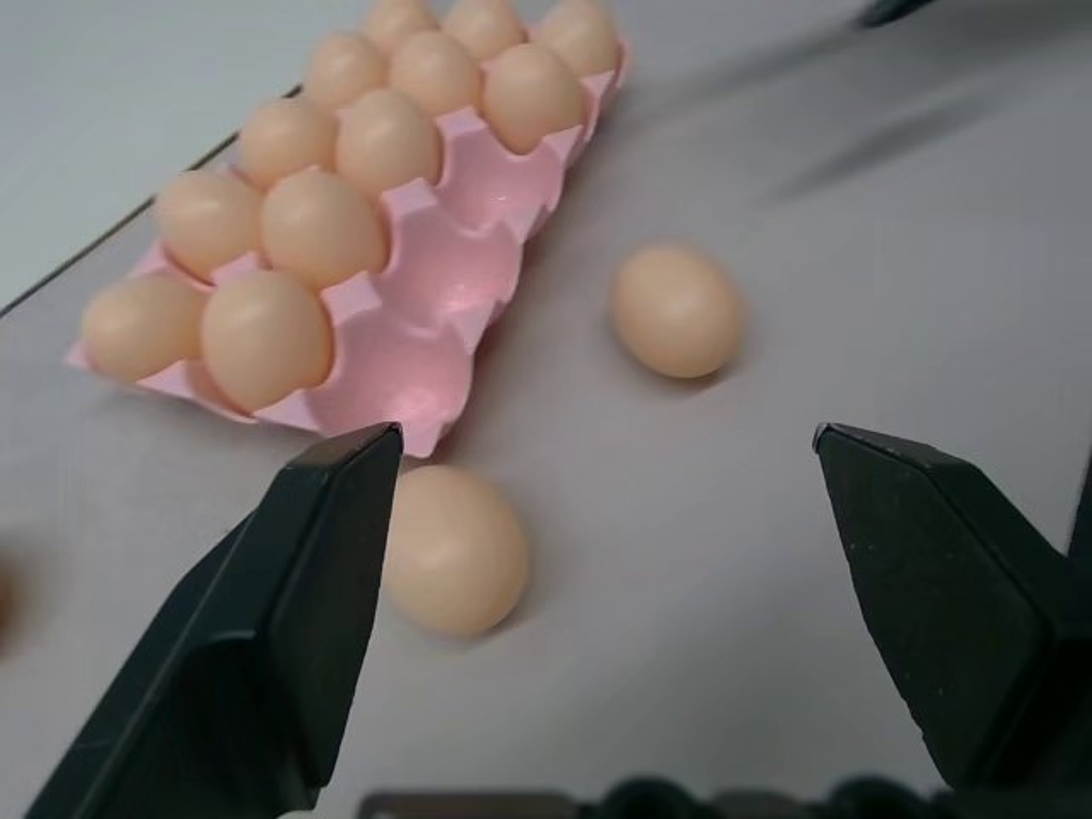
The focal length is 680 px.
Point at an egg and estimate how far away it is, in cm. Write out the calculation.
Pixel: (456, 567)
Opposite edges: (447, 635), (470, 473)
Span in pixels = sqrt((470 - 447)^2 + (635 - 473)^2) = 164 px
Real span: about 4.1 cm
Distance from the camera = focal length * real span / span in pixels = 680 * 4.1 / 164 = 17.0 cm
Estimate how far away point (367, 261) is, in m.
0.222
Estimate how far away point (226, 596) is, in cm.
6.1
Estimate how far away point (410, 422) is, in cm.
20.9
